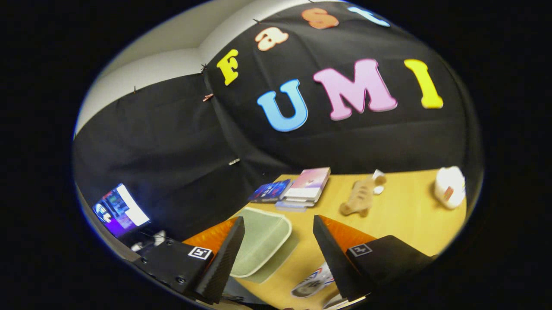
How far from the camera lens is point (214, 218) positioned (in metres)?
1.017

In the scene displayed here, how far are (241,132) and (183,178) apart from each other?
2.185ft

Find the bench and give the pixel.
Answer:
(396, 217)

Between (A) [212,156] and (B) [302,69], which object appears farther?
(A) [212,156]

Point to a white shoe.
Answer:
(312, 282)

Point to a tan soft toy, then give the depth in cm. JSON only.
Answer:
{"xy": [360, 198], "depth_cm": 44.5}

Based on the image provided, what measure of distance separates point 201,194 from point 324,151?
1000 mm

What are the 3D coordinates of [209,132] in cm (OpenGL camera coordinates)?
(-62.6, 28.8, -112.8)

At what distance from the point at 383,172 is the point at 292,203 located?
1.814ft

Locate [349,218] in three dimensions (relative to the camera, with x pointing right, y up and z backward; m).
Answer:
(0.259, -0.249, -0.444)

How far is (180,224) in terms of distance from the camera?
31.43 inches

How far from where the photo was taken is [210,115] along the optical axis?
1.147m

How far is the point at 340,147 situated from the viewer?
2.471 feet

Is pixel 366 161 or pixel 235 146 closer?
pixel 366 161

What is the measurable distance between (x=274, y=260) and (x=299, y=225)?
22.8 centimetres

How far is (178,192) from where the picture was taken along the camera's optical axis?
2.826ft

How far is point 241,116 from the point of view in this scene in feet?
3.537

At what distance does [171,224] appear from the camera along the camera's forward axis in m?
0.744

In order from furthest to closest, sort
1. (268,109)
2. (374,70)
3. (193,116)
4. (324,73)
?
(193,116) → (268,109) → (324,73) → (374,70)

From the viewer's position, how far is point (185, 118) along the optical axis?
97.2 cm
